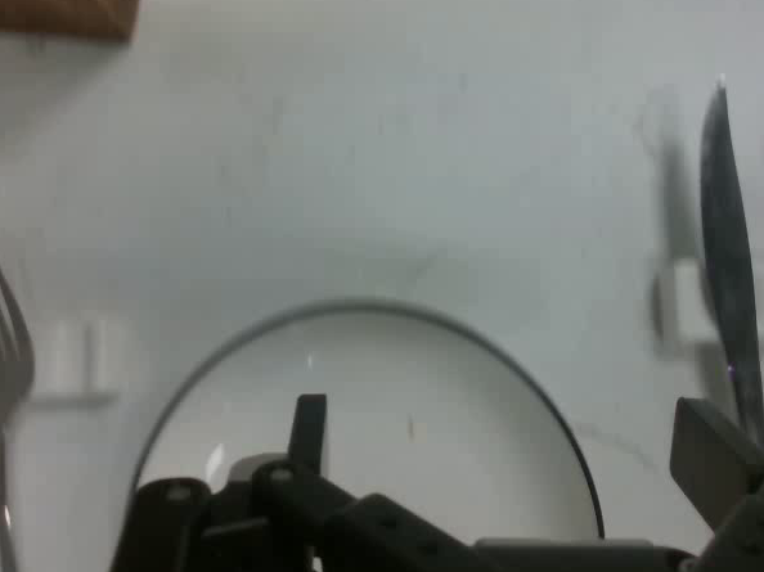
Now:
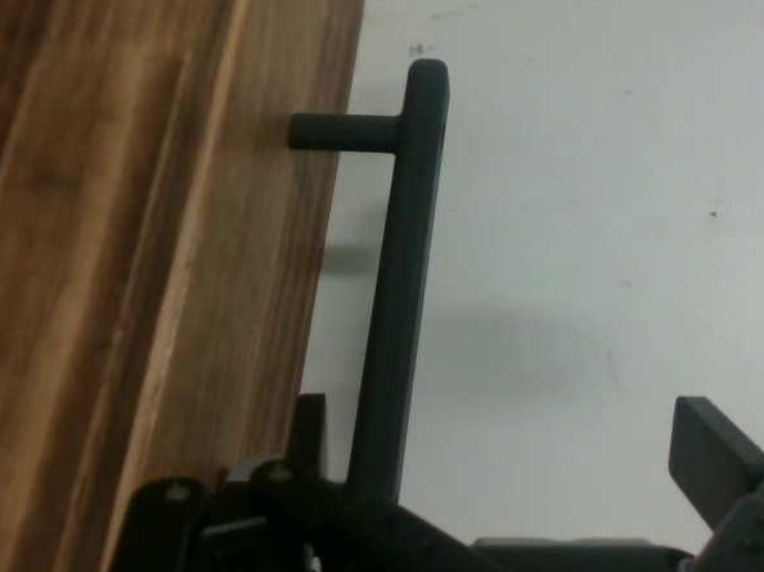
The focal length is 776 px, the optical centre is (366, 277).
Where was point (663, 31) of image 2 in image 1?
out of view
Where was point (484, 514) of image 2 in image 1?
out of view
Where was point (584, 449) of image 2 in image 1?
out of view
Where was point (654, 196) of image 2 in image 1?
out of view
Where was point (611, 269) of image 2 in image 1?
out of view
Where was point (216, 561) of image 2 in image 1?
on the gripper
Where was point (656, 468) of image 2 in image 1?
out of view
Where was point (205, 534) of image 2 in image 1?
on the gripper
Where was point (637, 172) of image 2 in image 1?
out of view
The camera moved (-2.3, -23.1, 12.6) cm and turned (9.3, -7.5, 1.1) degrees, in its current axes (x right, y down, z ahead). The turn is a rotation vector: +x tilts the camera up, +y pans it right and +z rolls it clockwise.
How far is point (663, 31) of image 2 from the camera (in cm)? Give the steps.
In image 1: out of view, so can't triangulate
Depth by eye ≈ 34.3 cm
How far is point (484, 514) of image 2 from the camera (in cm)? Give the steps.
In image 1: out of view, so can't triangulate
Depth by eye ≈ 29.2 cm
